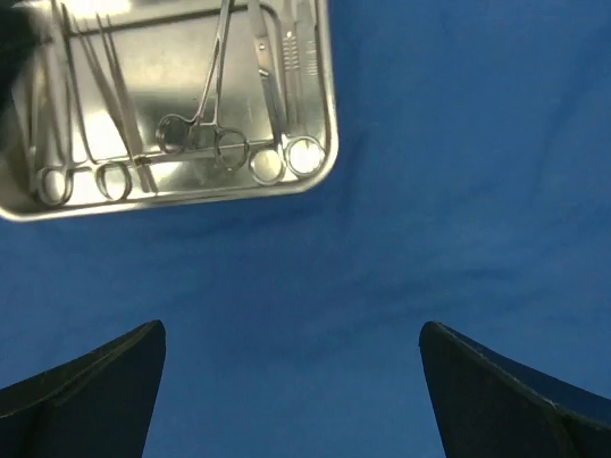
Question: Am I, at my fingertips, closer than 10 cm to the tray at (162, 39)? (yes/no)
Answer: no

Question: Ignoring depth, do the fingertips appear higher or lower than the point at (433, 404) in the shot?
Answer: In the shot, the fingertips appear higher than the point at (433, 404).

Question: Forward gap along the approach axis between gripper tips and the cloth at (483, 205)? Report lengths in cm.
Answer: In the gripper's forward direction, the gap from the tips to the cloth at (483, 205) measures 15.0 cm.

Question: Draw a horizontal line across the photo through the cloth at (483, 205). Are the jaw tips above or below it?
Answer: In the photo, the jaw tips are below the cloth at (483, 205).

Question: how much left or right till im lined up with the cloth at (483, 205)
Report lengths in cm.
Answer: For the fingers to line up with the cloth at (483, 205), the hand should shift 12.8 cm right.

